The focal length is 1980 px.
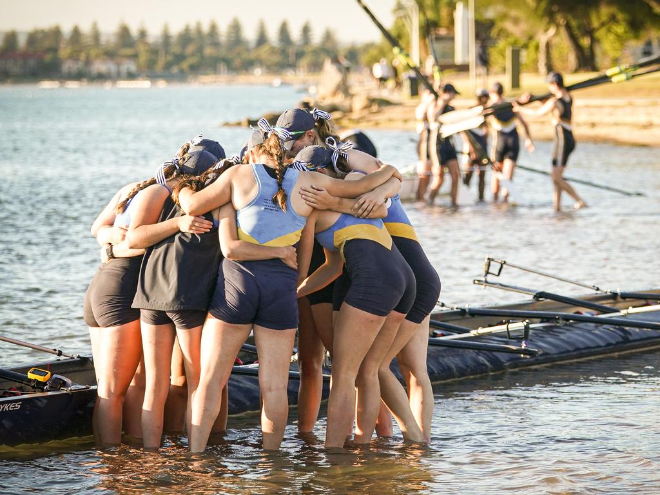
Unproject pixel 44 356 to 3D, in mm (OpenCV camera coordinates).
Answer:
(-2374, 904, 16500)

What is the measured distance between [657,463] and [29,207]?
28.9 m

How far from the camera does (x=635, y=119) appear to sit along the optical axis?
6281cm

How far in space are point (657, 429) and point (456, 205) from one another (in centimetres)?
2236

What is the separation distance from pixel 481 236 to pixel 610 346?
12.7 m

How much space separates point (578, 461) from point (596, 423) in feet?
4.82

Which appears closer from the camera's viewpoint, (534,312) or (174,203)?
(174,203)

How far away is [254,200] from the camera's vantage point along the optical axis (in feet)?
32.6

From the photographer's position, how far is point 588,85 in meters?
24.2

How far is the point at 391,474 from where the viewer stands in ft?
35.2

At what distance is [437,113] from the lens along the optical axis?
3250 cm

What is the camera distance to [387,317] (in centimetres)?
1062

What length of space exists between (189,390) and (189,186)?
1.21 metres

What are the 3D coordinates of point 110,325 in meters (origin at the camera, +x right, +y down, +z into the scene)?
(-1.18, 0.42, 10.70)

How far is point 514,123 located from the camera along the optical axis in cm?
3434

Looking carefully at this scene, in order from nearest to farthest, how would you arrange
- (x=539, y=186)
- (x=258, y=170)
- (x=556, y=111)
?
(x=258, y=170), (x=556, y=111), (x=539, y=186)

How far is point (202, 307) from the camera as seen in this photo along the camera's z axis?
10109 millimetres

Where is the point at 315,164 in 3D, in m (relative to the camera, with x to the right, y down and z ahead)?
(-0.08, -0.44, 10.44)

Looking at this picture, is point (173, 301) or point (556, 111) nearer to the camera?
point (173, 301)

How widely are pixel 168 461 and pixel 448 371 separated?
13.9 ft

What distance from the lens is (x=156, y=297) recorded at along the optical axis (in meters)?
10.1

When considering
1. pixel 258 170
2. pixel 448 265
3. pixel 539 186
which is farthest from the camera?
pixel 539 186

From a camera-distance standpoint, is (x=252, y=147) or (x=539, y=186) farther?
(x=539, y=186)
